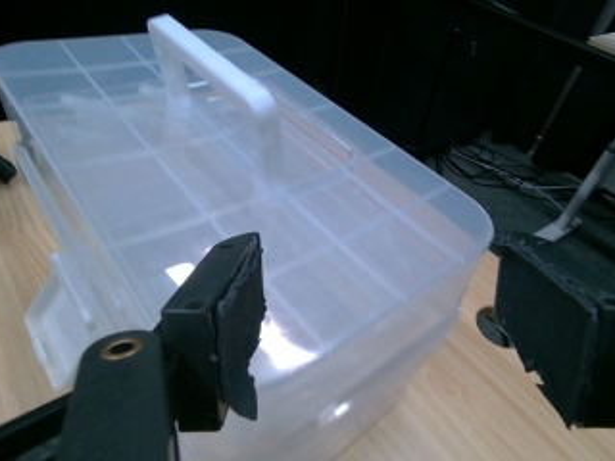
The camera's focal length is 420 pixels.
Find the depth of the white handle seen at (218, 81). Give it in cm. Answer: around 21.3 centimetres
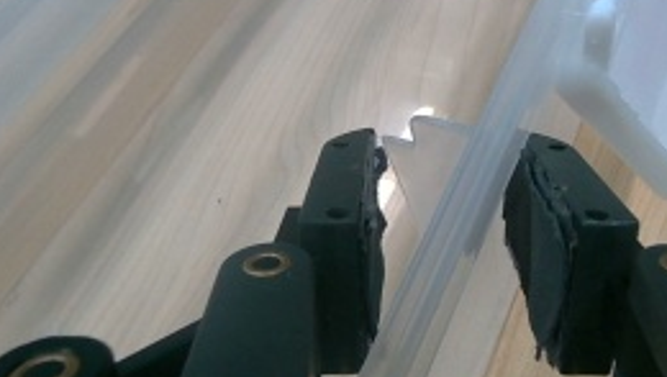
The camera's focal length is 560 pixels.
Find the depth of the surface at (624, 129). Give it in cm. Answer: around 9.2 centimetres
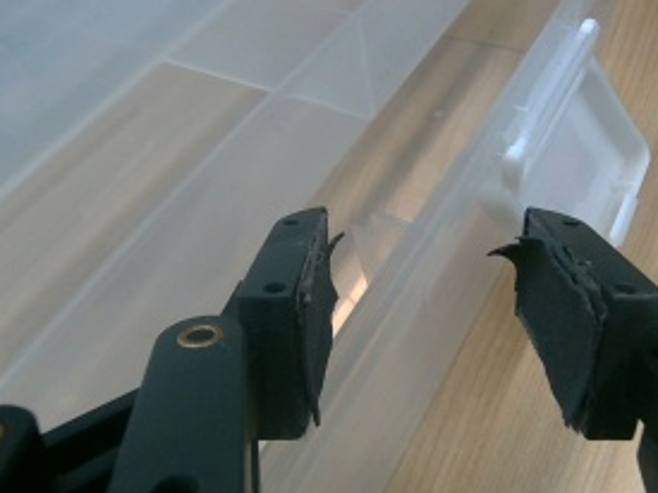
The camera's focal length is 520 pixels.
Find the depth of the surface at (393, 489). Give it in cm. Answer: around 17.3 centimetres
